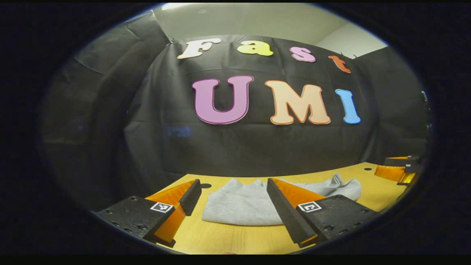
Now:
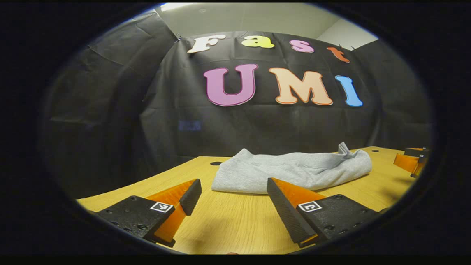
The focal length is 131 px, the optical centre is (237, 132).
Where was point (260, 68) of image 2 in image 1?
[256, 80]
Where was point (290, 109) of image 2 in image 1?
[284, 130]
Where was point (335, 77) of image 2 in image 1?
[336, 91]
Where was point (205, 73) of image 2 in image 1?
[193, 84]
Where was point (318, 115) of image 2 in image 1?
[314, 135]
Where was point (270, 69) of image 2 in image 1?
[266, 82]
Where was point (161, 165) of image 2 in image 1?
[148, 181]
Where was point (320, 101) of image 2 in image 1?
[317, 119]
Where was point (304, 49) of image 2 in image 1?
[305, 57]
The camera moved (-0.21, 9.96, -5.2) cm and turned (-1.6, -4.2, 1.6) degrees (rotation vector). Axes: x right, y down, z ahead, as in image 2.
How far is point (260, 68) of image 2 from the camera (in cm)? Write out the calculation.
Match in image 1: (256, 80)
Lens distortion: too large to triangulate
Depth by eye ≈ 72.1 cm
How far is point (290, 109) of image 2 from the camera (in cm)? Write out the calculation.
Match in image 1: (284, 130)
Lens distortion: too large to triangulate
Depth by eye ≈ 67.7 cm
